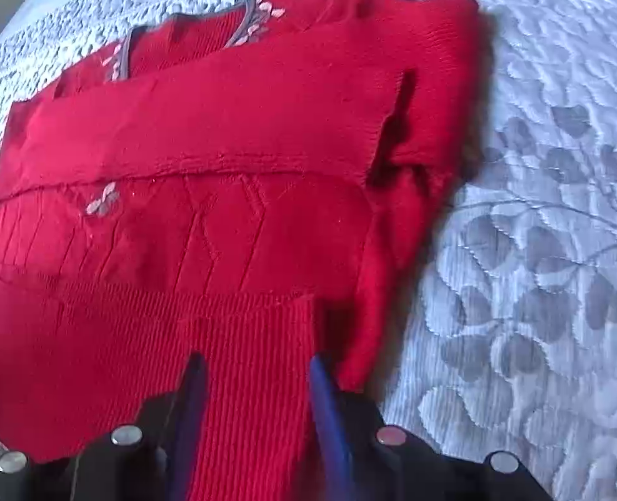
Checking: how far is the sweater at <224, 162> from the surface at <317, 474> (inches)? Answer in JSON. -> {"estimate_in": 7.3}
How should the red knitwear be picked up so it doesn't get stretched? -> gently, supporting it from underneath
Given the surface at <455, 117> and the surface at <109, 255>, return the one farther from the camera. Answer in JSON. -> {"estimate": "surface at <109, 255>"}
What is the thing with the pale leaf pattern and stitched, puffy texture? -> a quilted bedspread
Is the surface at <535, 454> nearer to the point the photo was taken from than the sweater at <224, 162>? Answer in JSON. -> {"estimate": true}
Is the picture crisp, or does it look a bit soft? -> It looks a bit soft, with the fine details slightly blurred.
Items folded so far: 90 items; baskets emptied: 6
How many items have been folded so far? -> 90 items
